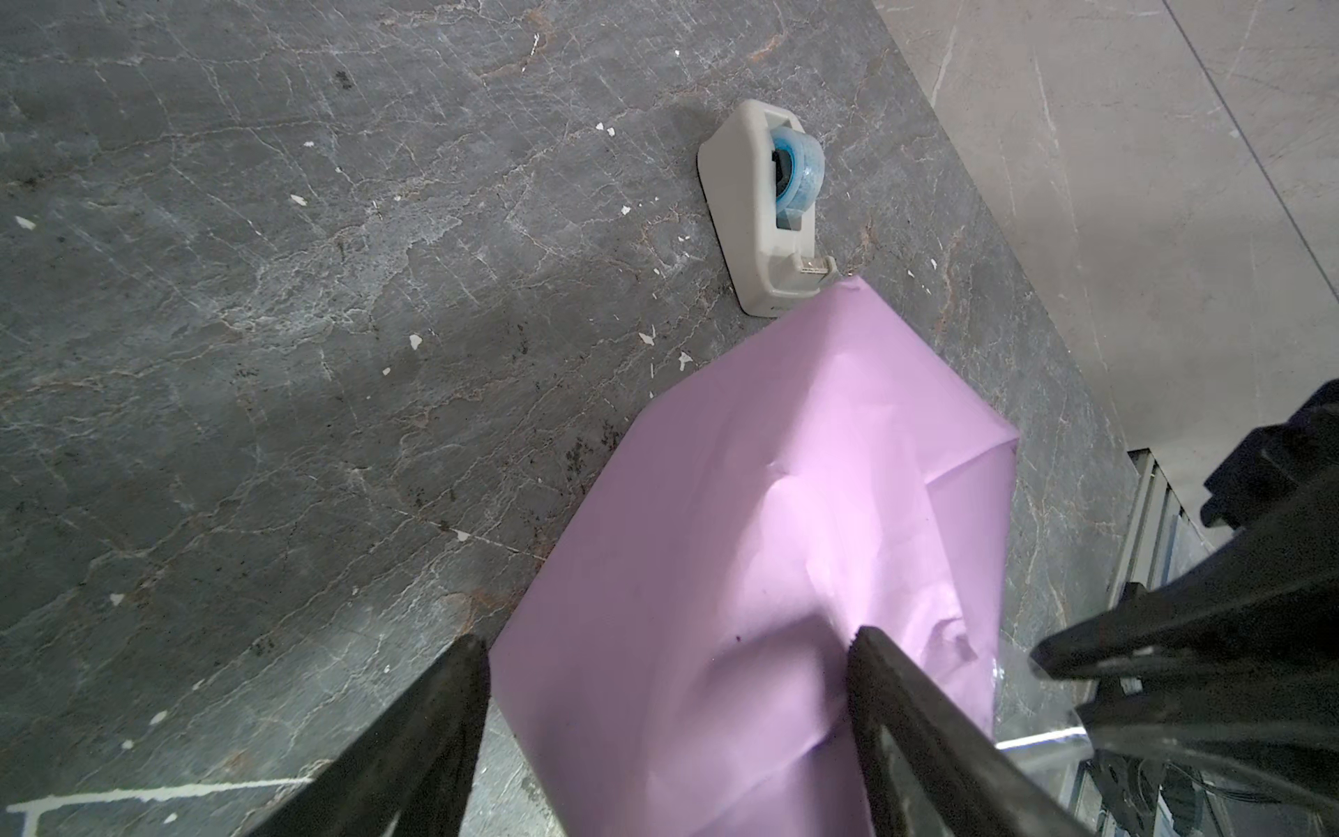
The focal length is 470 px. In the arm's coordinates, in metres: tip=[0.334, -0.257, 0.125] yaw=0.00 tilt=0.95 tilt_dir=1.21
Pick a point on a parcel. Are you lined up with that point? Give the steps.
Parcel: at (761, 543)
Where the gripper would land if it went straight down: (664, 667)
Error right in the image ≈ 0.010 m
Error up in the image ≈ 0.020 m
Image right, in the arm's axes = (cos(yaw), sin(yaw)) = (cos(0.00), sin(0.00)) = (1.000, 0.000)
Image up, in the arm's axes = (-sin(yaw), cos(yaw)) = (0.000, 1.000)
Move = error right × image right + error up × image up = 0.010 × (1.000, 0.000) + 0.020 × (0.000, 1.000) = (0.010, 0.020) m
Target = tip + move = (0.334, -0.257) + (0.010, 0.020) = (0.344, -0.237) m
Length of the move = √(0.010² + 0.020²) = 0.022 m
Lined up (within 0.02 m)? 0.022 ≥ 0.02, so no
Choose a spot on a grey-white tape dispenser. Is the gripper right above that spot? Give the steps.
Grey-white tape dispenser: at (768, 210)
Where the gripper would land if it went straight down: (664, 667)
Error right in the image ≈ 0.105 m
Error up in the image ≈ 0.215 m
Image right, in the arm's axes = (cos(yaw), sin(yaw)) = (cos(0.00), sin(0.00)) = (1.000, 0.000)
Image up, in the arm's axes = (-sin(yaw), cos(yaw)) = (0.000, 1.000)
Move = error right × image right + error up × image up = 0.105 × (1.000, 0.000) + 0.215 × (0.000, 1.000) = (0.105, 0.215) m
Target = tip + move = (0.334, -0.257) + (0.105, 0.215) = (0.439, -0.042) m
Length of the move = √(0.105² + 0.215²) = 0.239 m
Lined up (within 0.02 m)? 0.239 ≥ 0.02, so no
